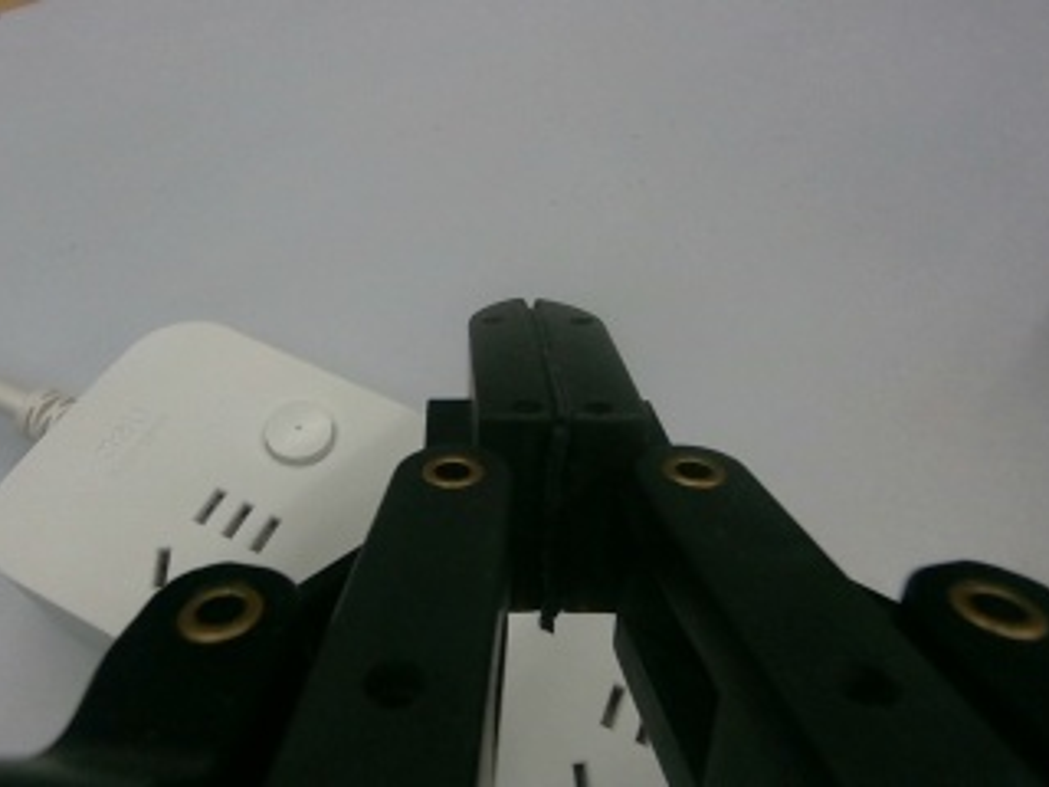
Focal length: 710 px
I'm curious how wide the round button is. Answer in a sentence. The real-world width of the round button is close to 0.6 inches.
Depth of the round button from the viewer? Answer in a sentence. The distance from the camera to the round button comes out to 5.8 inches.
